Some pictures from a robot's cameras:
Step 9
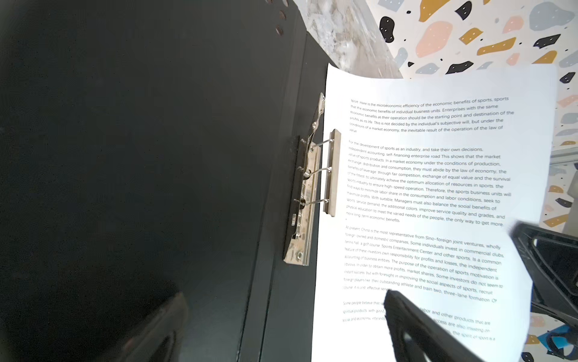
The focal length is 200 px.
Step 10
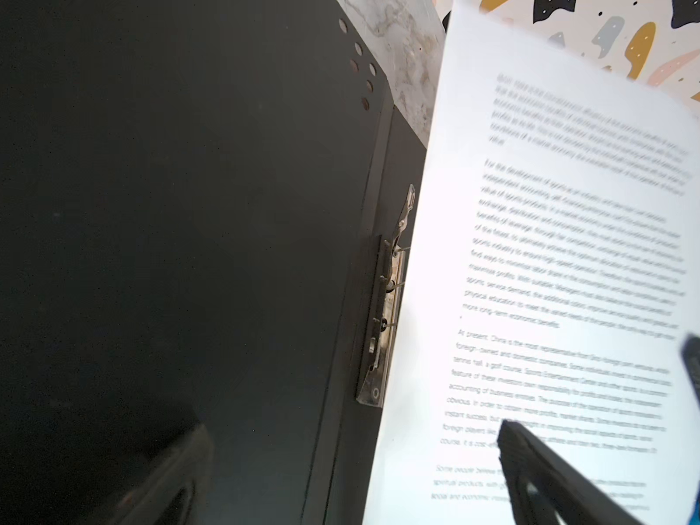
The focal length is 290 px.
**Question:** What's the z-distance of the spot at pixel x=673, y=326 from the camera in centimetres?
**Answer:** 16.9 centimeters

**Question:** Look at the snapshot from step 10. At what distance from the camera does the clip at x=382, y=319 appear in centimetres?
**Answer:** 17.2 centimeters

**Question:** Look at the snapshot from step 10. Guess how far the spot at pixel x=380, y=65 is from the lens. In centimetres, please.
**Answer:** 22.6 centimeters

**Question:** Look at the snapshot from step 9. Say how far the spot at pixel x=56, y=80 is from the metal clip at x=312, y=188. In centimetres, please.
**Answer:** 15.0 centimeters

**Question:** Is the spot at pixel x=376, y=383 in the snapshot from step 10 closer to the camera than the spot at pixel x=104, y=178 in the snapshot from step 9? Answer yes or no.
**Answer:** No

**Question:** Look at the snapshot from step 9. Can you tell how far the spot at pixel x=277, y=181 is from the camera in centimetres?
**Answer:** 14.8 centimeters

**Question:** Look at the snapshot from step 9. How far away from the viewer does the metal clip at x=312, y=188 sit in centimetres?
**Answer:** 17.1 centimeters

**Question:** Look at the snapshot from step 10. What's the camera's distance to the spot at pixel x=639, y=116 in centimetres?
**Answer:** 16.7 centimeters

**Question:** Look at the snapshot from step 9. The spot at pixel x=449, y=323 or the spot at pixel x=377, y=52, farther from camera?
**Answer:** The spot at pixel x=377, y=52

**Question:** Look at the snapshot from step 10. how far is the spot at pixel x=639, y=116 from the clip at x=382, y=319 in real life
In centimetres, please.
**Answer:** 18.0 centimeters

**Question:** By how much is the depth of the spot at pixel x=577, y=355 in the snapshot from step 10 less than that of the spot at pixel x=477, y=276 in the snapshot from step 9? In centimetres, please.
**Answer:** 2.8 centimeters

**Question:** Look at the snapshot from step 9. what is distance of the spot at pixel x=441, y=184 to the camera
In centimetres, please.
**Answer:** 19.9 centimeters

